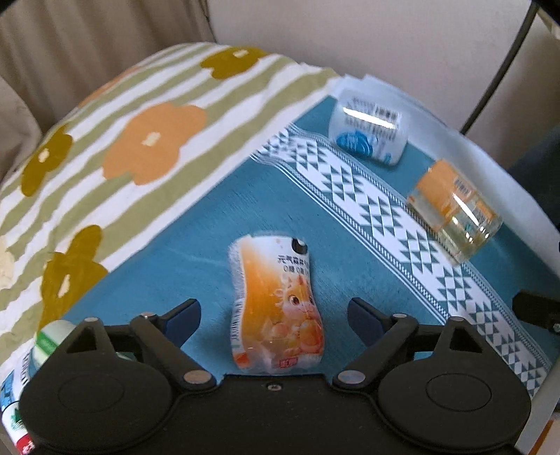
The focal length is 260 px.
| pixel (398, 50) vs pixel (370, 202) depth delta | 10.9 in |
| Euclidean distance pixel (398, 50) to pixel (261, 287) | 29.3 in |
| estimated depth of pixel (161, 144) | 21.5 in |
| pixel (205, 173) distance from lens | 19.5 in |
| pixel (202, 45) z distance from camera | 31.4 in |
| pixel (393, 189) z distance from camera | 9.4 in |
| depth of pixel (261, 287) | 6.0 in |
